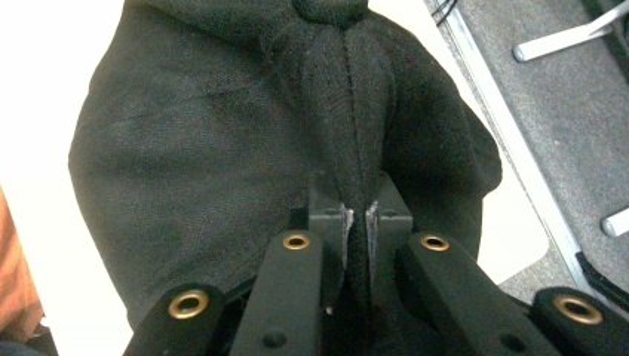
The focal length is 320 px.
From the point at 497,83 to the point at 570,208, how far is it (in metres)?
0.547

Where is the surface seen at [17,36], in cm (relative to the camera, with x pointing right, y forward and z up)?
(-35.6, 38.5, 17.0)

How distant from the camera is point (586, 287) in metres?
1.158

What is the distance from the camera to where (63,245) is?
356 millimetres

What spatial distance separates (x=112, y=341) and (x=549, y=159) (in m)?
1.458

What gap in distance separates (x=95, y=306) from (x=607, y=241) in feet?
5.248

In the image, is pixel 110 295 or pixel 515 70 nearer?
pixel 110 295

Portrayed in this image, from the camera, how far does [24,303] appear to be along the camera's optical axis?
39.5cm

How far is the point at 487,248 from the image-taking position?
1.493ft

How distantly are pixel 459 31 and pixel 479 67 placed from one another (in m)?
0.167

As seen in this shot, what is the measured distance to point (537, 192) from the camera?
1.198m

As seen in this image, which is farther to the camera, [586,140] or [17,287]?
[586,140]

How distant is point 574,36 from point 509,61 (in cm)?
32.7

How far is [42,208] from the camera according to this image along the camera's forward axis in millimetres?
358

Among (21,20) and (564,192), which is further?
(564,192)

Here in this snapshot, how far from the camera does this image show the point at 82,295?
0.351m

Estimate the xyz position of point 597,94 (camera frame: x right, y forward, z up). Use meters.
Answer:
(1.186, 1.342, 0.350)

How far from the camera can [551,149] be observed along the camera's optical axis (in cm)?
124.5

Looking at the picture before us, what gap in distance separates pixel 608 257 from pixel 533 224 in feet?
3.546

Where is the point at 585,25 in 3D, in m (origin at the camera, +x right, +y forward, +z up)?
(1.147, 1.356, 0.642)

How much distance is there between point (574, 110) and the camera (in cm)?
130.4
